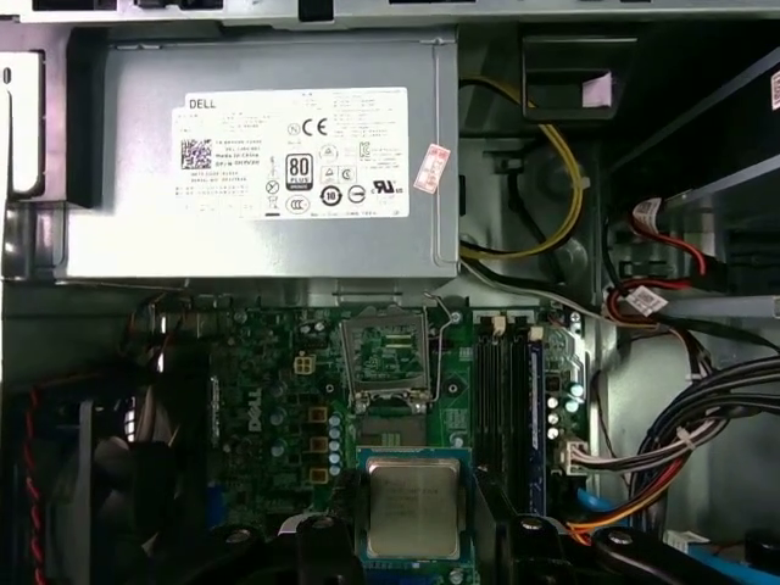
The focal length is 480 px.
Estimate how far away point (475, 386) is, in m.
0.291
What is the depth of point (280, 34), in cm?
15.6
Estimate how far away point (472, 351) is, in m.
0.293
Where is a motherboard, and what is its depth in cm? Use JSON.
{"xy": [369, 407], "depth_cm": 29.3}
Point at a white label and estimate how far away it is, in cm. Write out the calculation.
Pixel: (290, 152)
Edges: (175, 156), (407, 152)
Apparent size = √((407 − 175)² + (156 − 152)²) = 232 px
Actual size ≈ 7.6 cm
Distance from the camera = focal length × actual size / apparent size = 480 × 7.6 / 232 = 15.7 cm
